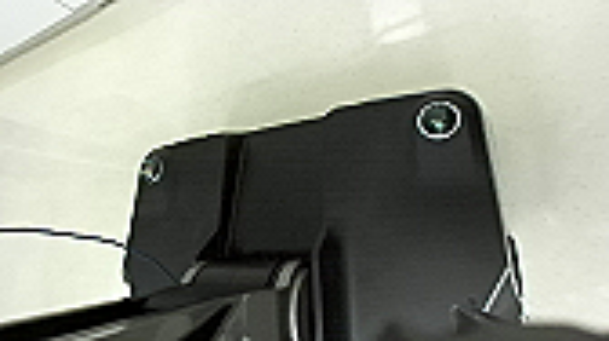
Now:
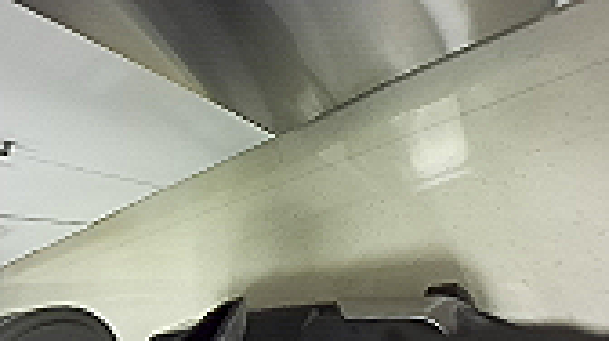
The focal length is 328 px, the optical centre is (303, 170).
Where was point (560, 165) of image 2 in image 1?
[572, 18]
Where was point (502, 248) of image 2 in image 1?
[504, 94]
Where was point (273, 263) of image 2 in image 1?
[273, 114]
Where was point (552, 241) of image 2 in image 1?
[552, 86]
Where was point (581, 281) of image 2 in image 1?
[571, 118]
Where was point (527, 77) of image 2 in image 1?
out of view
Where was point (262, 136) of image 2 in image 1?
out of view
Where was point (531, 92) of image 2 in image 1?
out of view
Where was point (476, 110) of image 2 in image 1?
out of view
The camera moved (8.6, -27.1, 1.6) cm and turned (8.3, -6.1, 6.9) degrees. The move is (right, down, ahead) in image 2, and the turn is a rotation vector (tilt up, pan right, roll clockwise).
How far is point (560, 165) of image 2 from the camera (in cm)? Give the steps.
In image 1: (572, 18)
Lens distortion: small
With the camera's turn undone = (572, 18) rotated by (-8.3, 6.1, -6.9) degrees = (597, 28)
Parallax in y = 28 - 165 = -137 px
Pixels from centre = 28 - 170 = -142 px
Depth = (focal length * move down - pixels from centre * move ahead) / parallax = (328 * (-27.1) - (-142) * 1.6) / (-137) = (-8888.8 - (-227.2)) / (-137) = -8661.6 / (-137) = 63.2 cm
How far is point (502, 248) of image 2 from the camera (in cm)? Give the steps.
In image 1: (504, 94)
Lens distortion: small
With the camera's turn undone = (504, 94) rotated by (-8.3, 6.1, -6.9) degrees = (540, 112)
Parallax in y = 112 - 248 = -136 px
Pixels from centre = 112 - 170 = -58 px
Depth = (focal length * move down - pixels from centre * move ahead) / parallax = (328 * (-27.1) - (-58) * 1.6) / (-136) = (-8888.8 - (-92.8)) / (-136) = -8796 / (-136) = 64.7 cm
